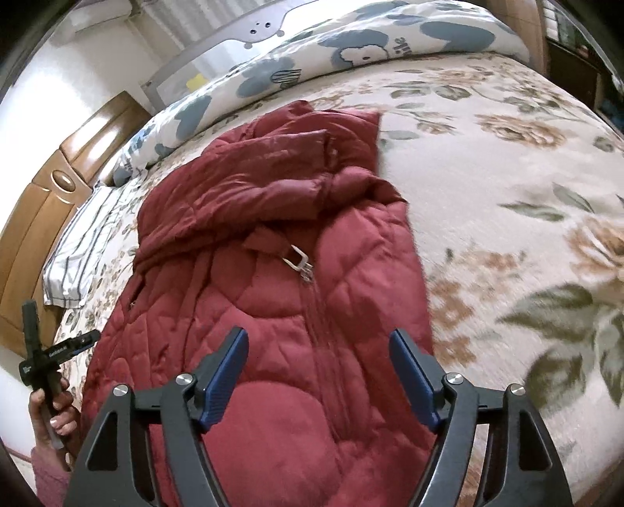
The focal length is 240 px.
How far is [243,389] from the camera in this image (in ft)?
0.50

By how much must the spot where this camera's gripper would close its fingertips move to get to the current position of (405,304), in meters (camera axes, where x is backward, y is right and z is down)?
(-0.010, 0.053, -0.013)

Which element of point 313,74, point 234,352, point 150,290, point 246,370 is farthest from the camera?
point 313,74

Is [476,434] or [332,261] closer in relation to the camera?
[476,434]

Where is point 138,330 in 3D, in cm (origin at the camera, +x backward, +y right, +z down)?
(-23.4, -22.4, 8.1)

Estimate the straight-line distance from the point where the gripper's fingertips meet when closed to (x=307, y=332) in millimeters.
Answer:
45

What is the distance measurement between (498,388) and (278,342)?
16.4cm

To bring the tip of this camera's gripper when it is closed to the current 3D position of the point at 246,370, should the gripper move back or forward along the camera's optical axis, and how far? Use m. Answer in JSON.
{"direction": "forward", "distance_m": 0.034}

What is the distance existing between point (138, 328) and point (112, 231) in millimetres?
687

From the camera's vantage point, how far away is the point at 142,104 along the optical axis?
1.07 m

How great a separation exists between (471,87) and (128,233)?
94.6cm

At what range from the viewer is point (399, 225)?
0.18 metres

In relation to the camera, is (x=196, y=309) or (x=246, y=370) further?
(x=196, y=309)

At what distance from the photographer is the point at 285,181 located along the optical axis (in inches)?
8.69

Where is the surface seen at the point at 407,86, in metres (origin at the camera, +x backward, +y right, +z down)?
(-0.380, 0.196, -0.385)

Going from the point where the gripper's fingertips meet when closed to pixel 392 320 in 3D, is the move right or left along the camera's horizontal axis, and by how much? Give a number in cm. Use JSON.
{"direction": "right", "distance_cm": 4.4}

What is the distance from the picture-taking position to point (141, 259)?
30.0 cm

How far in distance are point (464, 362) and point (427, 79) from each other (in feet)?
1.86

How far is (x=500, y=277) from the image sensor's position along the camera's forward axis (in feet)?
0.49

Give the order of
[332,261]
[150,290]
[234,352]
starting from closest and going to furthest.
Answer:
[234,352] → [332,261] → [150,290]

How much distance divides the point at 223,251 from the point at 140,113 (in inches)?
67.70

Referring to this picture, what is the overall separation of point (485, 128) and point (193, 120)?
911 millimetres

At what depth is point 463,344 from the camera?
14.0 cm

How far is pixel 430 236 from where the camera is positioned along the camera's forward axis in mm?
202

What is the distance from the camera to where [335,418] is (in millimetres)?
127

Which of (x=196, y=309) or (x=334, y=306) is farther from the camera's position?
(x=196, y=309)

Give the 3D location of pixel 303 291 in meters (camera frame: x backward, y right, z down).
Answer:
(-0.192, -0.010, 0.020)
